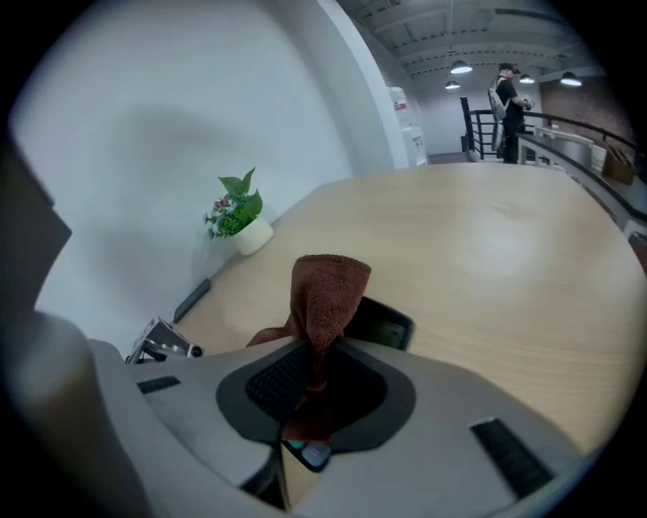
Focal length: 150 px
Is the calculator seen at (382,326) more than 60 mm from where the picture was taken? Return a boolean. true
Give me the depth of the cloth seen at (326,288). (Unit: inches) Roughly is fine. 4 in
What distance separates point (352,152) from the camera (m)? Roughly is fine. 0.97 m
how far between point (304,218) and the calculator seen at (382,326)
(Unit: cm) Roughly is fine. 42 cm
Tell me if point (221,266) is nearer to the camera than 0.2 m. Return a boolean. false
